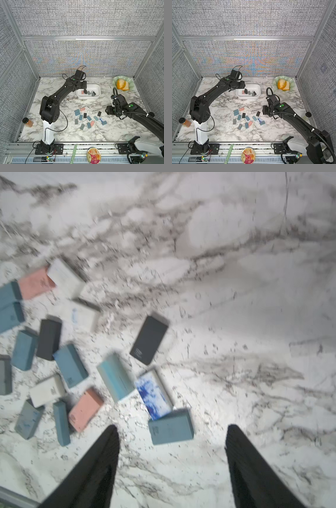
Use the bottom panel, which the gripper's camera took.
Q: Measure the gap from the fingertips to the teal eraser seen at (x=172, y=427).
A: 12.3 cm
